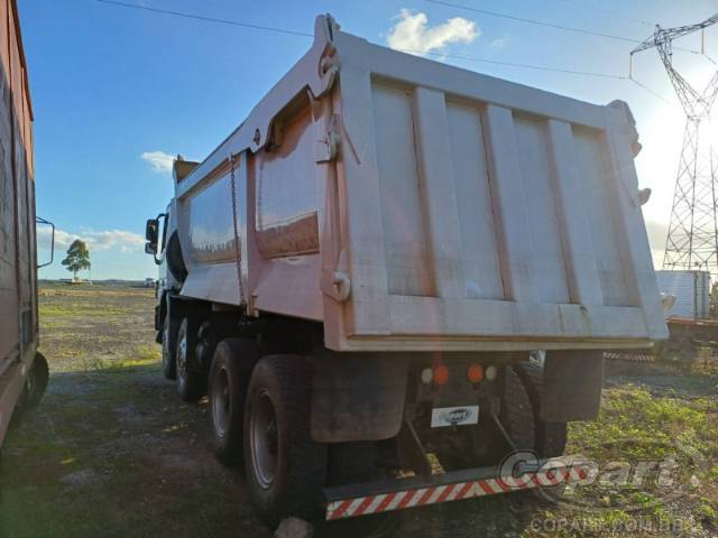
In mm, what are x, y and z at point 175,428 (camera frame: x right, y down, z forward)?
(-2075, 1809, 5734)

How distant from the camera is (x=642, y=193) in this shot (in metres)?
3.68

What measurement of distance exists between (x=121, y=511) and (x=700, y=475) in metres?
4.75

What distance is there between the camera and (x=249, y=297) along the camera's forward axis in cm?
419

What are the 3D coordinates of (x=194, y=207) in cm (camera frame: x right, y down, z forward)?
(-222, -83, 684)

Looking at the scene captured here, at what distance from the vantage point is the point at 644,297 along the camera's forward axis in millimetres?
3414

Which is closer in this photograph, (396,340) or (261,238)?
(396,340)

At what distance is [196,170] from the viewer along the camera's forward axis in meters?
6.41

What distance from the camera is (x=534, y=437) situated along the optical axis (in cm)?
366

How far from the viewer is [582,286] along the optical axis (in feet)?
10.6

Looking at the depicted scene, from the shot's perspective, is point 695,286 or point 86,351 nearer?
point 86,351

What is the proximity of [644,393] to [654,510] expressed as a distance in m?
4.72

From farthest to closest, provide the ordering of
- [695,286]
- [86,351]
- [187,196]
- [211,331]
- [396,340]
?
[695,286]
[86,351]
[187,196]
[211,331]
[396,340]

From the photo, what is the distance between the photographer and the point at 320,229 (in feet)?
9.28

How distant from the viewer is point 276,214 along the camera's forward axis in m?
3.81

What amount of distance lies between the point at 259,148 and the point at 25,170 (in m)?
2.71

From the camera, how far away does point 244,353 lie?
4.51 metres

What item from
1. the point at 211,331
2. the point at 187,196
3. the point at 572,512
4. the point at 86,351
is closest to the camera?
the point at 572,512

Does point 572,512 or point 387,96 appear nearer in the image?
point 387,96

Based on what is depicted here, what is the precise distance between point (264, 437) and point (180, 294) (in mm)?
4005

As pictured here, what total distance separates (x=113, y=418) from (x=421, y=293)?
4.90 meters

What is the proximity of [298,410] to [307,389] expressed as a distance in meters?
0.14

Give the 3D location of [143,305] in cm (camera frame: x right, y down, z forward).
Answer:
(-1318, 222, 3092)
